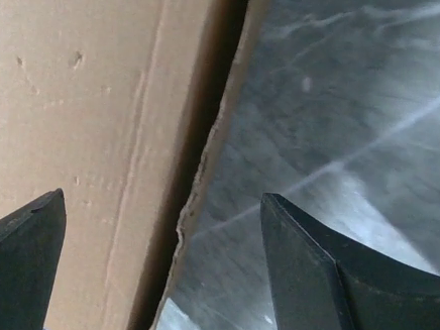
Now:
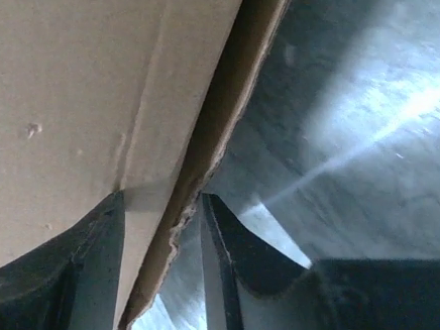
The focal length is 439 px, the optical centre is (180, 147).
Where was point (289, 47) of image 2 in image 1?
[306, 79]
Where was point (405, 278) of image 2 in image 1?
on the gripper
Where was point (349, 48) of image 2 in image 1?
[354, 82]
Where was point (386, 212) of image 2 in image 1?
[372, 199]
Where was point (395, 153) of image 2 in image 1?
[382, 157]
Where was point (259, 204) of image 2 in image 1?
hidden
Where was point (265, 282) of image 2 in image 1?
on the gripper
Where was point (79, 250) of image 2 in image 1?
on the gripper
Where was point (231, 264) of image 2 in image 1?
on the gripper
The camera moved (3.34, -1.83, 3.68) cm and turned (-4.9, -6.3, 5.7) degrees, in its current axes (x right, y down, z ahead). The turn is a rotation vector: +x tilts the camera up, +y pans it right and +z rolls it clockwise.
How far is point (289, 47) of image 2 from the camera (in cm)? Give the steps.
Match in image 1: (306, 79)
Lens distortion: small
Without the rotation = (306, 79) rotated by (4.9, 6.3, -5.7) degrees = (353, 21)
Parallax in x = 353 − 289 = 64 px
Pixels from centre = 353 − 180 = 173 px
Depth = (focal length × move right − pixels from centre × move ahead) / parallax = (439 × 3.34 − 173 × 3.68) / 64 = (1466.26 − 636.64) / 64 = 829.62 / 64 = 13.0 cm
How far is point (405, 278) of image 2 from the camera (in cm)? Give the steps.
Match in image 1: it moves with the camera, so can't triangulate
Depth ≈ 3.3 cm
